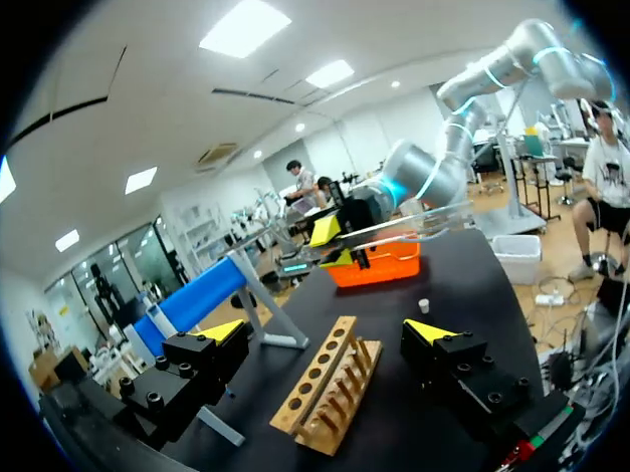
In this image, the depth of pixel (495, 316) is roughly 27 cm.
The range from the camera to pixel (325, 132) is 531 cm.
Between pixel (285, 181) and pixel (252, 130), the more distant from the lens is pixel (285, 181).
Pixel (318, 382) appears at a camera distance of 25 cm.
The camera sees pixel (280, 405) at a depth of 31 cm.
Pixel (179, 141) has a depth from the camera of 250 cm.
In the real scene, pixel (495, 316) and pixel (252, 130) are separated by 435 cm, point to point.
